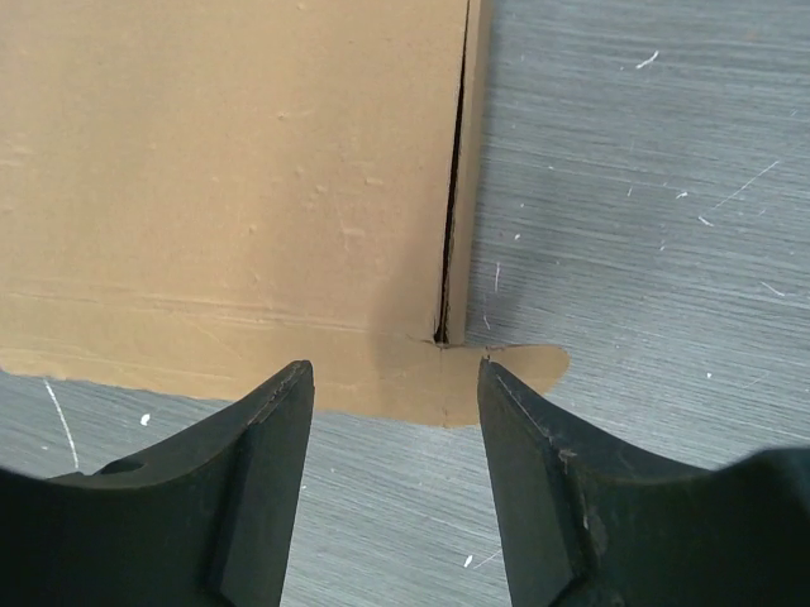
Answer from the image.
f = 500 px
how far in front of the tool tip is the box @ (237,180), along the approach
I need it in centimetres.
11.3 cm
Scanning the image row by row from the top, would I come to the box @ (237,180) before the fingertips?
yes
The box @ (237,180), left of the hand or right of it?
left
